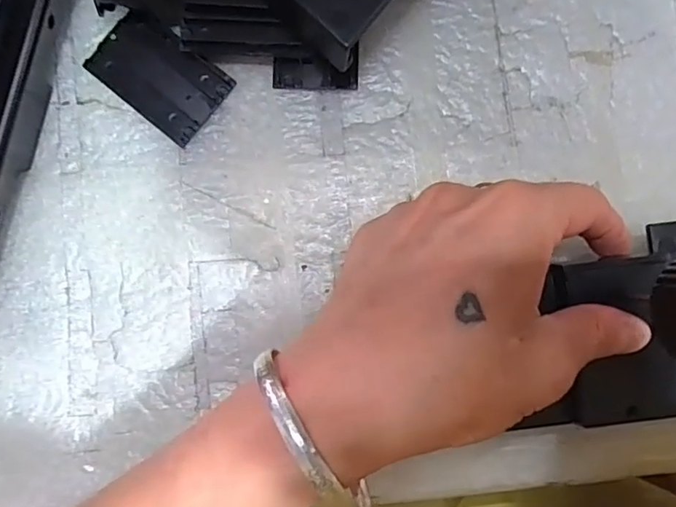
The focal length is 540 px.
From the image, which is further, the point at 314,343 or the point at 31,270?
the point at 31,270

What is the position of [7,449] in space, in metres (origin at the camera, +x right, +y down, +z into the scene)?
(-0.134, 0.080, 0.221)

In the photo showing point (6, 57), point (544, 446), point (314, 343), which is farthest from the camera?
point (544, 446)

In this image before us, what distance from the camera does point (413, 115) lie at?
0.23 meters

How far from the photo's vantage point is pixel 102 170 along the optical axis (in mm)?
232

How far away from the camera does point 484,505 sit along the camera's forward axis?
275mm

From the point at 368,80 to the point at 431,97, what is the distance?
0.03 meters

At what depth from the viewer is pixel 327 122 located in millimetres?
232

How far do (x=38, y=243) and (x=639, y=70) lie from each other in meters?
0.26

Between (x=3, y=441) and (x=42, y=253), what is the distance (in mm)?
77

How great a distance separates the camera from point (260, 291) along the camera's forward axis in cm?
22.6

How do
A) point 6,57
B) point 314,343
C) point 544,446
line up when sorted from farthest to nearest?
point 544,446 → point 6,57 → point 314,343

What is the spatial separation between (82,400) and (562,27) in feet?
0.84

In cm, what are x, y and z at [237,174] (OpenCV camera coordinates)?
(-4.2, -3.3, 23.0)

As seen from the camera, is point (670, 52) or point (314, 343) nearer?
point (314, 343)

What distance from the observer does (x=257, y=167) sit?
23.0cm

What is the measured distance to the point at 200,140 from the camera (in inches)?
9.07

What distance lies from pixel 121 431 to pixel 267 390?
0.11m

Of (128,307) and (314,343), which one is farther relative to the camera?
(128,307)

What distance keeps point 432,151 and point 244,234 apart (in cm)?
8.7

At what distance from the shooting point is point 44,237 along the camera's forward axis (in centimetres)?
22.8

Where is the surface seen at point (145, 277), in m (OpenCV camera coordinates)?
(-0.081, 0.010, 0.228)

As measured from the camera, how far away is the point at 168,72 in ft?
0.75
